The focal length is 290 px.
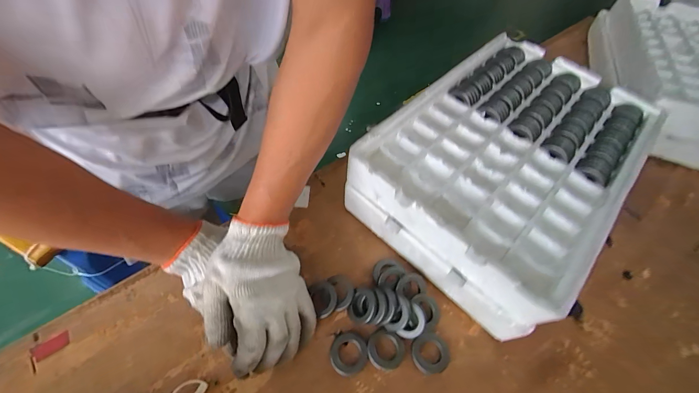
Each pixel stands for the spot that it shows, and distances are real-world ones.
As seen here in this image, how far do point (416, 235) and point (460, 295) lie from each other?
0.315 ft

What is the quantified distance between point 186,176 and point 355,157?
250 millimetres

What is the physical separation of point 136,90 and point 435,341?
1.364 feet

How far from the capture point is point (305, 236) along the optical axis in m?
0.440

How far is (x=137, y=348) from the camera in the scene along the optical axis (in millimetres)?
347

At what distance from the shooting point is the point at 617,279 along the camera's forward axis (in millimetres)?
429

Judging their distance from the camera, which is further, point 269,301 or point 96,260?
point 96,260

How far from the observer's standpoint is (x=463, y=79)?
49.0 centimetres

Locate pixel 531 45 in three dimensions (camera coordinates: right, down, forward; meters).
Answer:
(0.341, -0.283, 0.552)

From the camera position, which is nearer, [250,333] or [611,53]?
[250,333]

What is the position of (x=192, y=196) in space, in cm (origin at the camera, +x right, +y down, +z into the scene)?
(-24.8, 0.0, 46.4)

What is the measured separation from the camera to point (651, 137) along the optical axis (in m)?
0.458

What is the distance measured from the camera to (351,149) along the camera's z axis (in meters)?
0.371

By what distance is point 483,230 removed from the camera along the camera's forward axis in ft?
1.143

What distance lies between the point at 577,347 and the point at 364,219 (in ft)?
1.033

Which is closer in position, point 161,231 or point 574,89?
point 161,231

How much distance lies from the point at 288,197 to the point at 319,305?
0.150 meters

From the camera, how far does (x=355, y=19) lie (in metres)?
0.241

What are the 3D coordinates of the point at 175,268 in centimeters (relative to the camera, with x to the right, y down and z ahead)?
(-19.7, 8.1, 33.2)

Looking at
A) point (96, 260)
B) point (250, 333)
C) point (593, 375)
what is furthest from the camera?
point (96, 260)

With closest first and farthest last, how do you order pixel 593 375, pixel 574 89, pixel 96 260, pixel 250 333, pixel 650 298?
pixel 250 333
pixel 593 375
pixel 650 298
pixel 574 89
pixel 96 260

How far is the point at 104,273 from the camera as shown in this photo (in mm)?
638

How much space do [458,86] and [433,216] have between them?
0.872 ft
